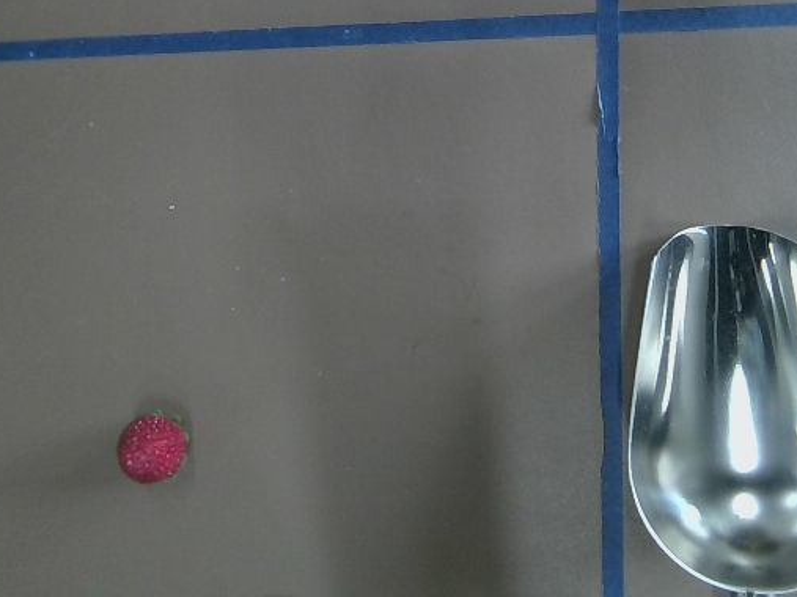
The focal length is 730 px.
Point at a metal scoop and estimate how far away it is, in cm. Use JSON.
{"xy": [755, 456], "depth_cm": 31.3}
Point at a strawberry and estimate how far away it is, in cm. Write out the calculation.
Location: (153, 443)
Edge pixels: (117, 448), (187, 448)
Size in pixels = 187 − 117 = 70 px
Real size ≈ 3.2 cm
Distance = focal length × real size / size in pixels = 730 × 3.2 / 70 = 33.4 cm
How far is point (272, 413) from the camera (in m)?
0.359
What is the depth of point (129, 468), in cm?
33.8
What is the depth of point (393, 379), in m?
0.351
